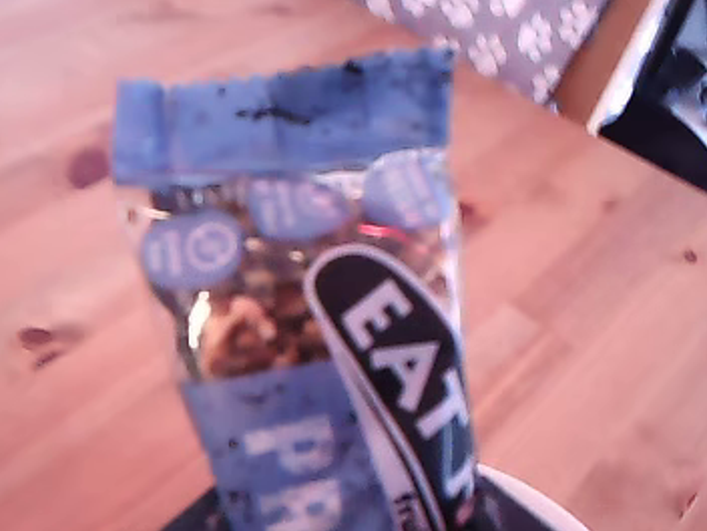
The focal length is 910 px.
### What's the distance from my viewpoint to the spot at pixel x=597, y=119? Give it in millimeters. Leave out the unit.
754

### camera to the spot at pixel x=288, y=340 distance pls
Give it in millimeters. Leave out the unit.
108

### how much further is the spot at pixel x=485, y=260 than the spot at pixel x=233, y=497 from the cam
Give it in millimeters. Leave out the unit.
451

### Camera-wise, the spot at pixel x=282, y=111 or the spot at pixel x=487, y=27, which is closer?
spot at pixel x=282, y=111

